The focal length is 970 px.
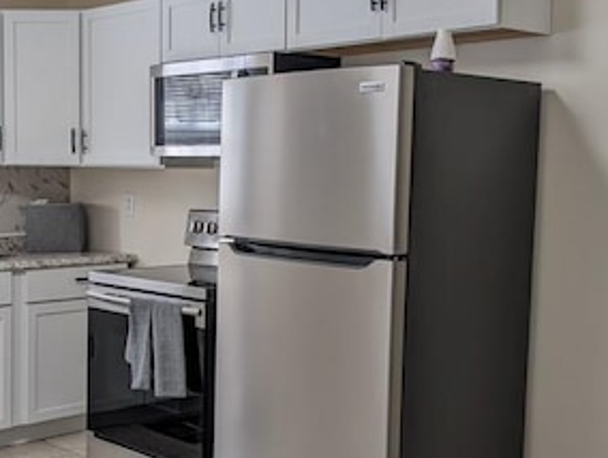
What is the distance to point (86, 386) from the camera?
442cm

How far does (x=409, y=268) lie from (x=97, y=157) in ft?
7.44

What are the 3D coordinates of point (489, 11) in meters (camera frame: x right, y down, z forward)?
(0.58, -0.69, 3.19)

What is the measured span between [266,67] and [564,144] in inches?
44.3

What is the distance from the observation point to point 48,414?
15.0ft

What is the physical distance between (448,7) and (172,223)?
196 centimetres

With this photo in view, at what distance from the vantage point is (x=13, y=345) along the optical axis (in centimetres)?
442

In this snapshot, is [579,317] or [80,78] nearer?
[579,317]

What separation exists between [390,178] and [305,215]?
34 centimetres

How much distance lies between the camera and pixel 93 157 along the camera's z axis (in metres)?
4.70

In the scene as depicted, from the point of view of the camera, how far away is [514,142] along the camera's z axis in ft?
10.7

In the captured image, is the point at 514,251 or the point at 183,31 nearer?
the point at 514,251

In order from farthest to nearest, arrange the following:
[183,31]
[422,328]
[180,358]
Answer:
[183,31]
[180,358]
[422,328]

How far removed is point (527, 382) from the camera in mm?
3453

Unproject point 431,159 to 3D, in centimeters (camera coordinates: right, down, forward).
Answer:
(37, -21, 293)

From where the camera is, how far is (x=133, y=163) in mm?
4497

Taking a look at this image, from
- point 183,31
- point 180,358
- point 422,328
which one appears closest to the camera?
point 422,328

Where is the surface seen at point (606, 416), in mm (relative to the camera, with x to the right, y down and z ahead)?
(975, 611, 3296)

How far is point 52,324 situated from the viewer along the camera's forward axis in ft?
15.0

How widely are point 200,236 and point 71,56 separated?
3.94ft

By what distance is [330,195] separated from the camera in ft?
9.80

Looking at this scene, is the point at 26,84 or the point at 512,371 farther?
the point at 26,84

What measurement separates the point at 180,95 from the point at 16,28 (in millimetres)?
1114
